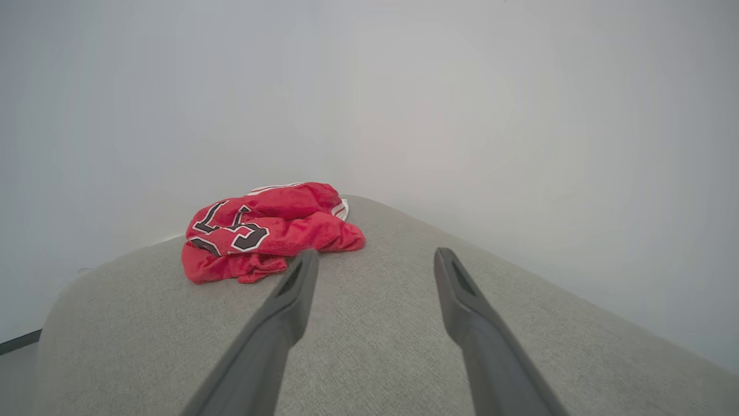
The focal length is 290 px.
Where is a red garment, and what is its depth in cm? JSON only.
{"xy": [255, 229], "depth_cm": 34.3}
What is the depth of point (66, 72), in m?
0.563
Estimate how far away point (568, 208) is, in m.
0.416
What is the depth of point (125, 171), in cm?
70.2
